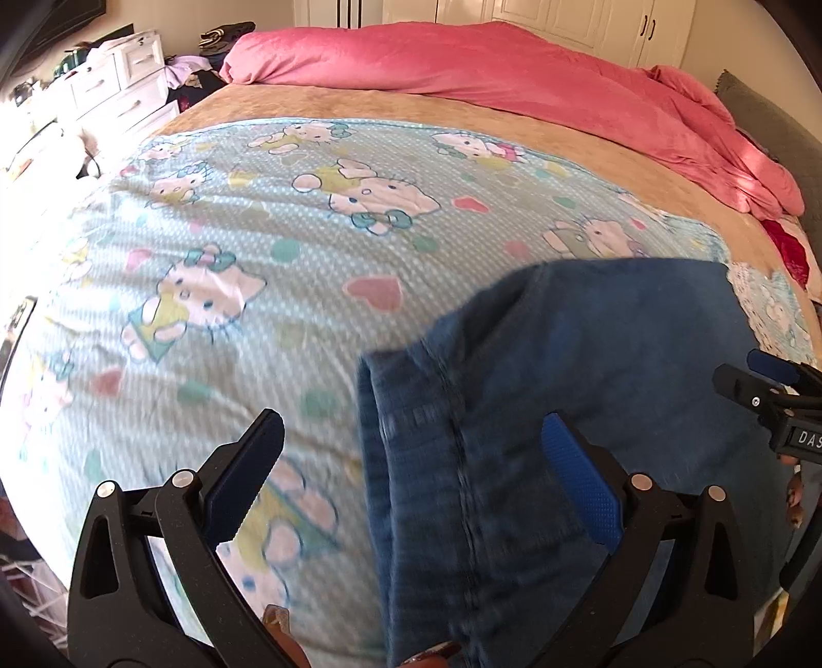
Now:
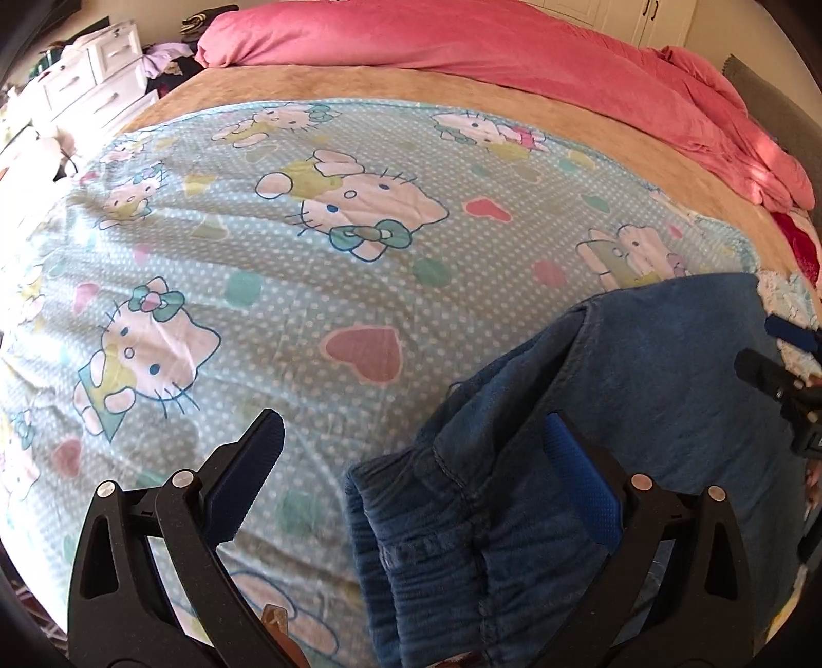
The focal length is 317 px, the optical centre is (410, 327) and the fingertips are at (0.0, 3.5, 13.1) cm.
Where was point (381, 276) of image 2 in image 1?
[389, 245]
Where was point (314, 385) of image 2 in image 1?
[337, 312]
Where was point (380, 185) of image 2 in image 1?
[389, 186]
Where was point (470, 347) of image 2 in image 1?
[452, 293]
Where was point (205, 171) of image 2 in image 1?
[246, 170]
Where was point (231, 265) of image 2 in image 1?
[276, 234]
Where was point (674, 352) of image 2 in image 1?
[630, 311]
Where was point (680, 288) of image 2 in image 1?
[638, 264]
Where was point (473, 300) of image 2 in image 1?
[456, 263]
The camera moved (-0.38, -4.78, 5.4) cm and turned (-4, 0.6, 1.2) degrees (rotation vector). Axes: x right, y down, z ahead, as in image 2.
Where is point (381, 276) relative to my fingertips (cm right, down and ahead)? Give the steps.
Match in image 1: (389, 245)
Lens distortion: small
With the camera's turn undone = (389, 245) rotated by (4, -0.6, -1.2) degrees = (383, 221)
Shift in y = 221 - 276 = -55 px
Pixels from centre = 221 - 327 = -106 px
Depth = (focal length · move down - pixels from centre · move ahead) / shift = (317 · (-4.78) - (-106) · 5.4) / (-55) = (-1515.26 - (-572.4)) / (-55) = -942.86 / (-55) = 17.1 cm
Right of the camera = (x - centre x) · depth / focal length = (381 - 410) · 17.1 / 317 = -1.6 cm
Down from the camera = (y - centre y) · depth / focal length = (276 - 327) · 17.1 / 317 = -2.8 cm
From the fingertips = (right, down, depth) - fingertips = (-1.6, -2.8, 17.1) - (0.0, 3.5, 13.1) = (-1.6, -6.3, 4.0) cm
Between the fingers? no
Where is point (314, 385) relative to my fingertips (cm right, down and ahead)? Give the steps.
Match in image 1: (337, 312)
Lens distortion: small
With the camera's turn undone = (337, 312) rotated by (4, -0.6, -1.2) degrees = (333, 291)
Shift in y = 291 - 385 = -94 px
Pixels from centre = 291 - 327 = -36 px
Depth = (focal length · move down - pixels from centre · move ahead) / shift = (317 · (-4.78) - (-36) · 5.4) / (-94) = (-1515.26 - (-194.4)) / (-94) = -1320.86 / (-94) = 14.1 cm
Right of the camera ≈ -4.5 cm
Down from the camera ≈ 2.7 cm
From the fingertips = (right, down, depth) - fingertips = (-4.5, 2.7, 14.1) - (0.0, 3.5, 13.1) = (-4.5, -0.8, 1.0) cm
Between the fingers? maybe
